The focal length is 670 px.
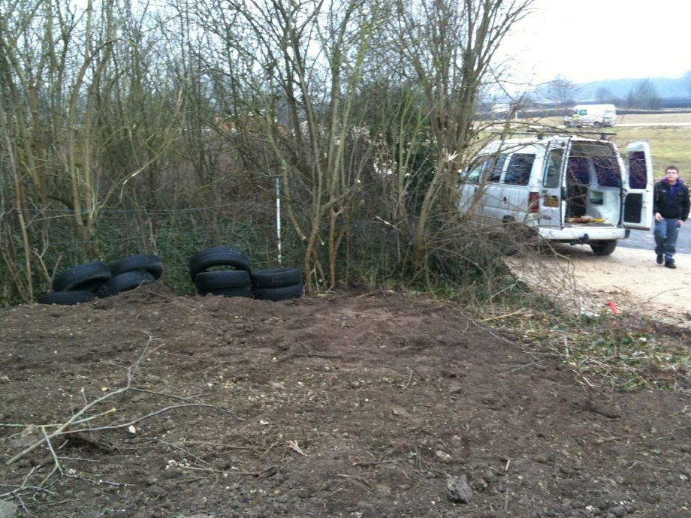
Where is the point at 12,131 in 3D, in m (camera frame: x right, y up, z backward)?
(-4.73, 1.82, -9.42)

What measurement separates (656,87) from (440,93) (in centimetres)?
328

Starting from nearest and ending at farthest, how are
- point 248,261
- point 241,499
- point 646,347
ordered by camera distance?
1. point 241,499
2. point 646,347
3. point 248,261

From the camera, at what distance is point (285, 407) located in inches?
209

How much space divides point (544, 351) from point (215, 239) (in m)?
5.13

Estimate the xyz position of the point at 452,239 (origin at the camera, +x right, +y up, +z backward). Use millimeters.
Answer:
(1602, 287, -10065)

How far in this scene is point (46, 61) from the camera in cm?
984

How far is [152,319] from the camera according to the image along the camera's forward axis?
7.16m

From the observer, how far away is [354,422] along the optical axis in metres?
5.16

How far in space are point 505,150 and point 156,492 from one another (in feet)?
24.7

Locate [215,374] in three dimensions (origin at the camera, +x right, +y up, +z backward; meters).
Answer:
(-1.12, -1.01, -5.81)

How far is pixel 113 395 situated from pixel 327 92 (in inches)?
263

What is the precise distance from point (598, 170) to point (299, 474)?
10.7 meters

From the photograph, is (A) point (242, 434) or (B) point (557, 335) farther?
(B) point (557, 335)

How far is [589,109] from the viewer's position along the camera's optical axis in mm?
10633

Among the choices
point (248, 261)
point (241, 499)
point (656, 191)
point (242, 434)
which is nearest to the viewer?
point (241, 499)

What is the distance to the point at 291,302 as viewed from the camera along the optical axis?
28.3 ft

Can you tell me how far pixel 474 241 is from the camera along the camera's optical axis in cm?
1000

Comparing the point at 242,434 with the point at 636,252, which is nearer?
the point at 242,434

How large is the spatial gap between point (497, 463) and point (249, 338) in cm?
294

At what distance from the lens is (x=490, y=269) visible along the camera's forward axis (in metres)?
9.87

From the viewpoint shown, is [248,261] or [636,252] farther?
[636,252]

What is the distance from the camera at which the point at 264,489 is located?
167 inches
